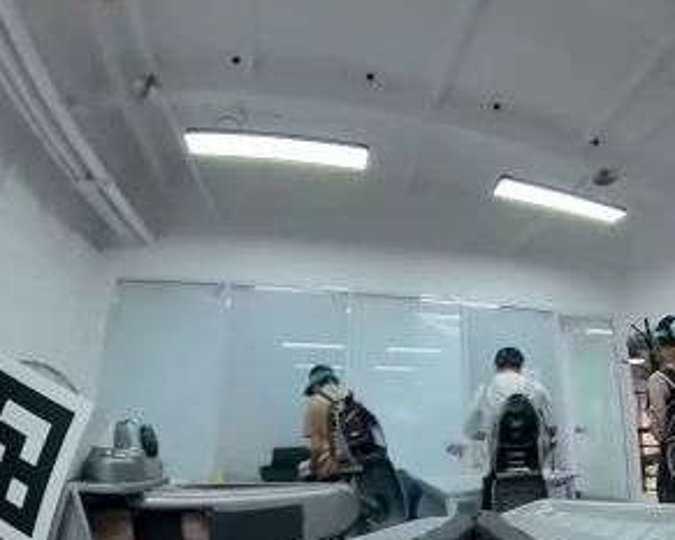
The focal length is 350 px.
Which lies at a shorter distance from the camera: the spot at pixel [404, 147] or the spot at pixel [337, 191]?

the spot at pixel [404, 147]

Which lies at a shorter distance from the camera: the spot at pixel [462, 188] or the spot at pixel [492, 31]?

the spot at pixel [492, 31]

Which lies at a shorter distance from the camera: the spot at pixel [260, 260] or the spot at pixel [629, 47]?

the spot at pixel [629, 47]

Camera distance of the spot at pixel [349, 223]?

12.5 feet

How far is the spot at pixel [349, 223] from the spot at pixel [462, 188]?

4.0 feet

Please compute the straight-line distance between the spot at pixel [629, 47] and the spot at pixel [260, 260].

12.0 feet

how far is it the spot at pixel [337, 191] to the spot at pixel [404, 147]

2.8 feet

